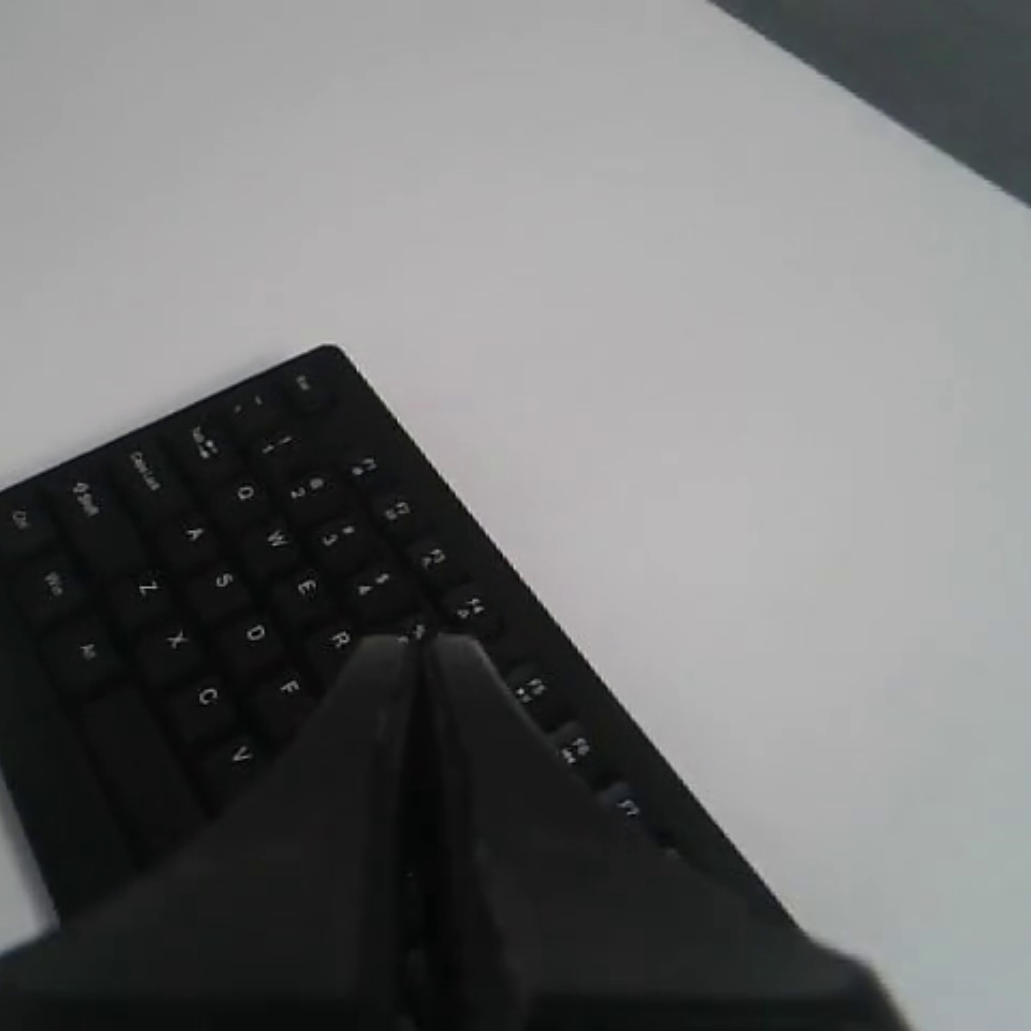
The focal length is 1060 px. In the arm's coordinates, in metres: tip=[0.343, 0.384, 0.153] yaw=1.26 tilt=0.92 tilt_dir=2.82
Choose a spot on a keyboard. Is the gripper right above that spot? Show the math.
Keyboard: pixel (162, 600)
Going straight down, the gripper lands at: (381, 974)
Offset right in the picture ≈ -0.062 m
Offset up in the picture ≈ 0.091 m
Picture right, in the arm's axes = (cos(yaw), sin(yaw)) = (cos(1.26), sin(1.26)) = (0.306, 0.952)
Picture up, in the arm's axes = (-sin(yaw), cos(yaw)) = (-0.952, 0.306)
Move = offset right × picture right + offset up × picture up = -0.062 × (0.306, 0.952) + 0.091 × (-0.952, 0.306) = (-0.106, -0.031) m
Goal = tip + move = (0.343, 0.384) + (-0.106, -0.031) = (0.237, 0.353) m
Distance to move = √((-0.106)² + (-0.031)²) = 0.110 m
Lined up (within 0.02 m)? 0.110 ≥ 0.02, so no
